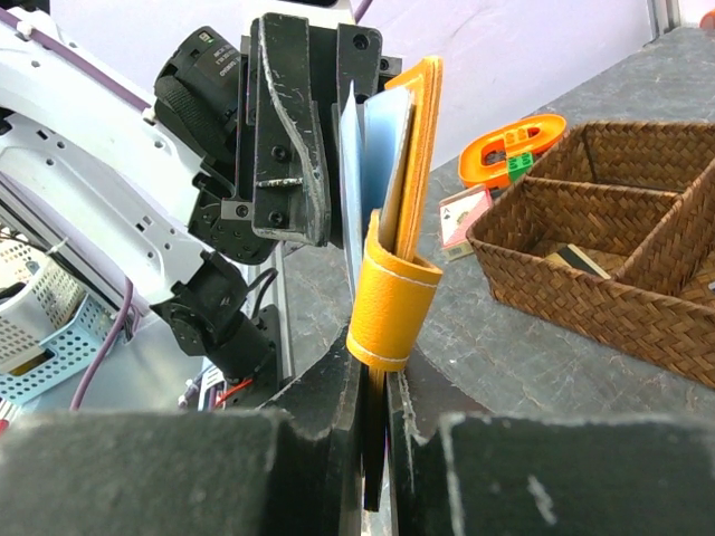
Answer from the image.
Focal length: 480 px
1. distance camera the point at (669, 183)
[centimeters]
44.8 cm
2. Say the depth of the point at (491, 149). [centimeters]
65.0 cm
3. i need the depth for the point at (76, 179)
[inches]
16.6 in
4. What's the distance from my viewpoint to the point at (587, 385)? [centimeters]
35.2 cm
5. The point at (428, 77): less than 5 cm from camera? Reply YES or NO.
NO
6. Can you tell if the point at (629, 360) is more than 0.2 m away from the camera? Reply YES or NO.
YES
